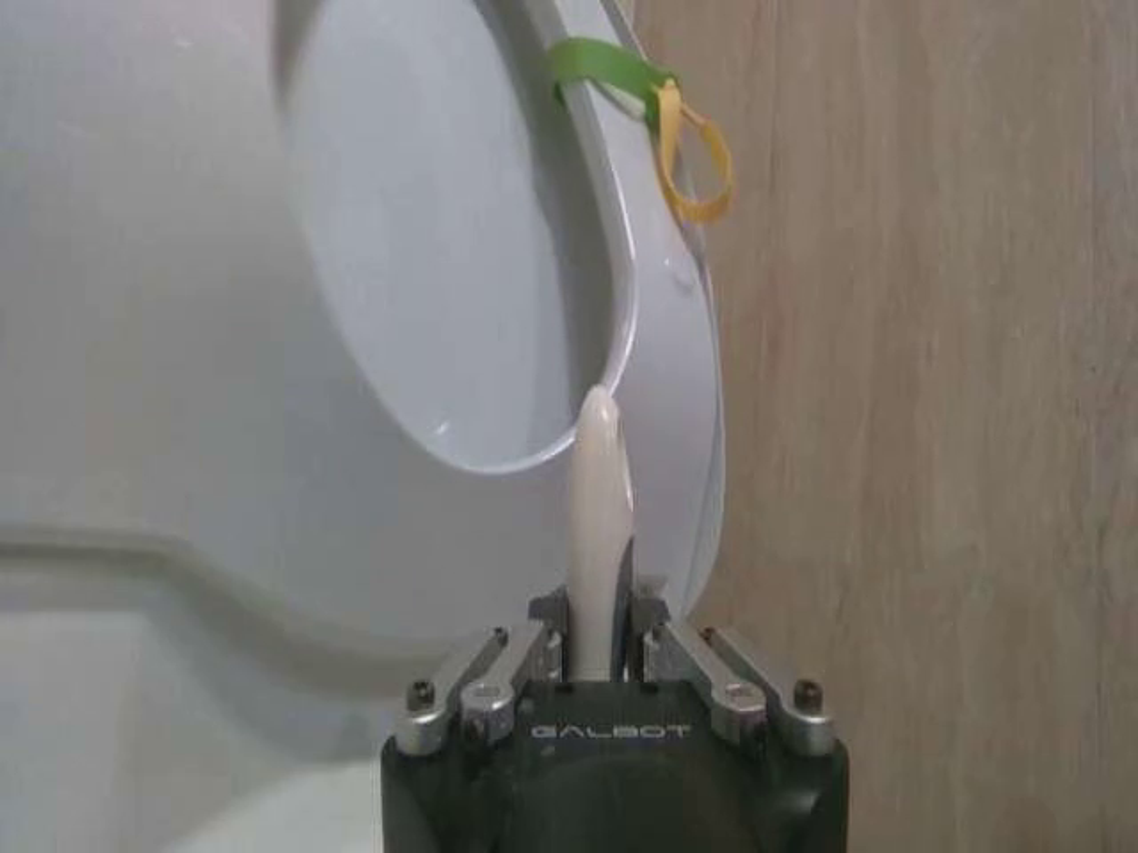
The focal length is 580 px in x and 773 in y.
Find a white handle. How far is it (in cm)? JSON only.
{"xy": [600, 496], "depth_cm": 18.8}
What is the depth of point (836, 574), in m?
0.59
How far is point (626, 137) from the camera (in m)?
0.38
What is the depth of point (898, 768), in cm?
52.2
